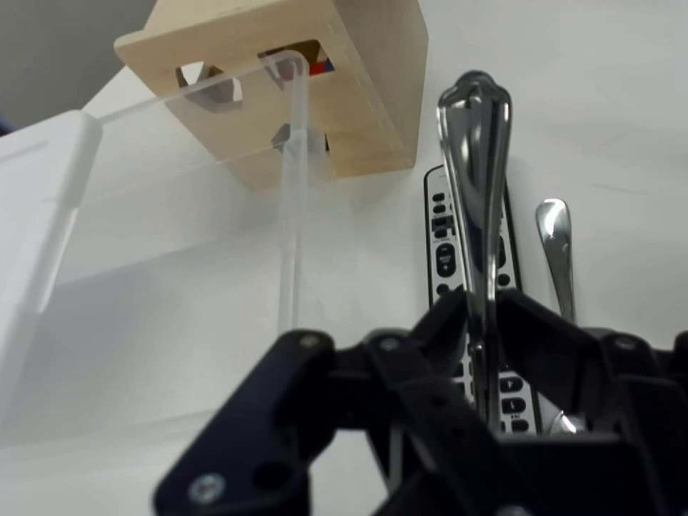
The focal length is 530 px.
Depth of pixel (364, 43) from the viewer? Use inches.
Answer:
around 11.4 inches
Which is more close to camera, the silver fork at (474, 142) or pixel (421, 67)?
Answer:
the silver fork at (474, 142)
Please determine whether pixel (66, 51) is closer to the camera than pixel (429, 235). True or false?
Answer:
false
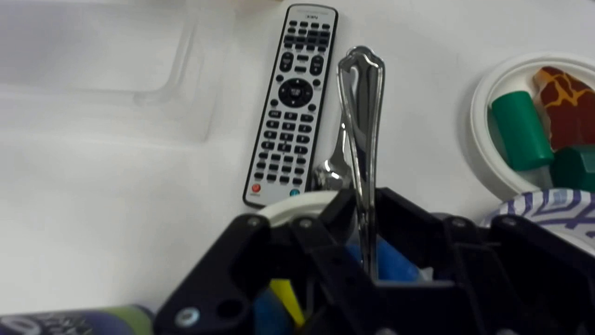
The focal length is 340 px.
Depth of the remote at (292, 107) from the viewer? Use inches.
Answer:
around 11.4 inches
Which is more close to camera, the spoon at (332, 174) or pixel (122, 89)?
Answer:
the spoon at (332, 174)
Please determine whether pixel (62, 21) is closer to the camera than the shiny metal fork at (363, 92). True or false?
Answer:
false
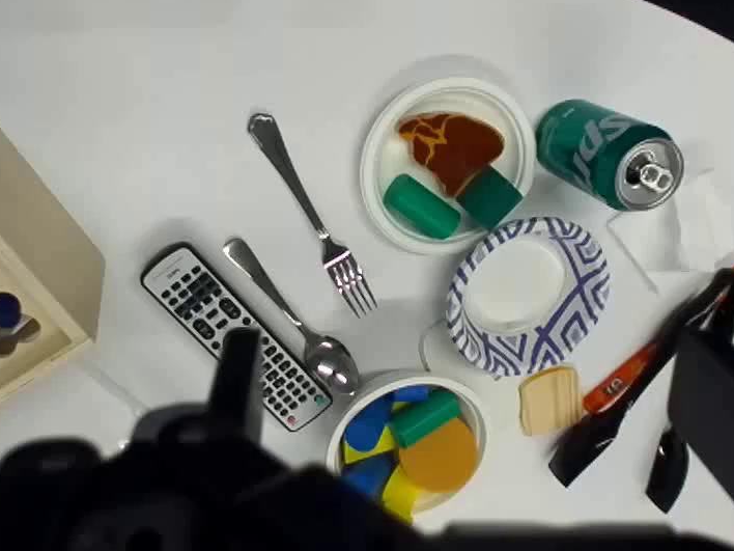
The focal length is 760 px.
Depth of the plate at (373, 166) from the viewer? Use inches.
Answer:
around 24.2 inches
Which is more close to camera, pixel (729, 187) or the remote at (201, 300)?
Answer:
the remote at (201, 300)
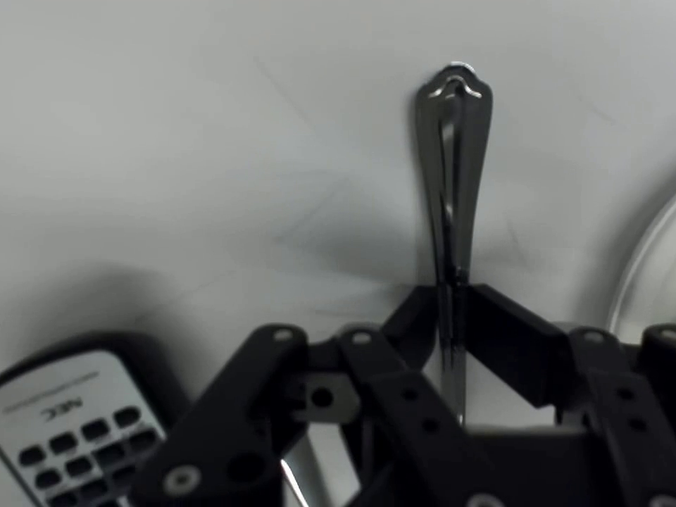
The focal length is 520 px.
Depth of pixel (220, 485) from the viewer? Use inches.
Answer:
around 3.1 inches
Which is more close to camera, pixel (197, 459) or the fork at (462, 151)?
Answer:
pixel (197, 459)
